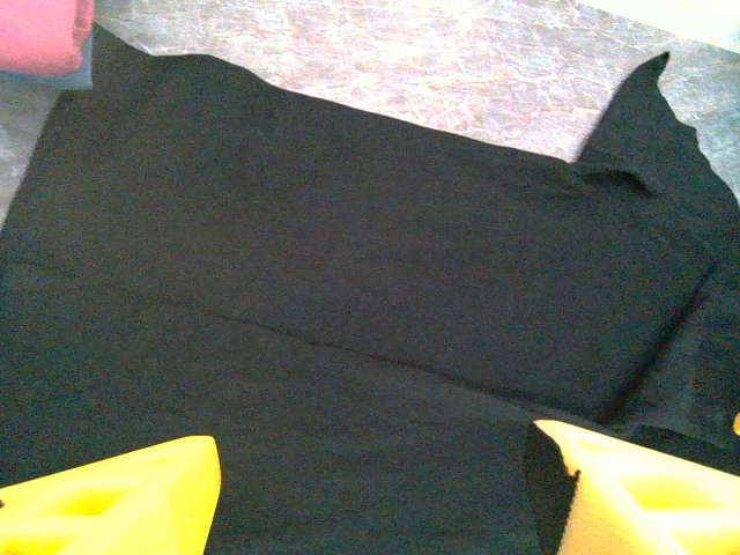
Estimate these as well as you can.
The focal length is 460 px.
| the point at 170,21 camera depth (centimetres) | 35.1 |
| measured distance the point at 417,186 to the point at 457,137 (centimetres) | 6.7 |
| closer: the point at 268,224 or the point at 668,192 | point at 268,224 |
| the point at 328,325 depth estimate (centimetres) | 31.7 |
